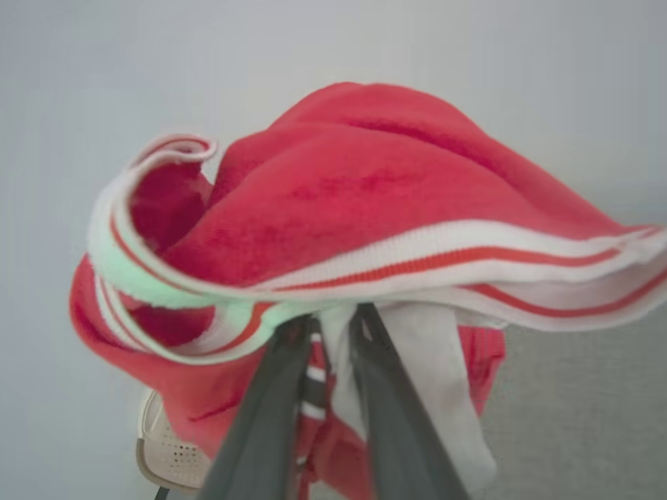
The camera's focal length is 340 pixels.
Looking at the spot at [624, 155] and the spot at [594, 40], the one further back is the spot at [624, 155].
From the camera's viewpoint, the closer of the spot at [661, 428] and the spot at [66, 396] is the spot at [661, 428].
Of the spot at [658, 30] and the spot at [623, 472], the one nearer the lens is the spot at [623, 472].
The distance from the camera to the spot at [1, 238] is 382 mm.
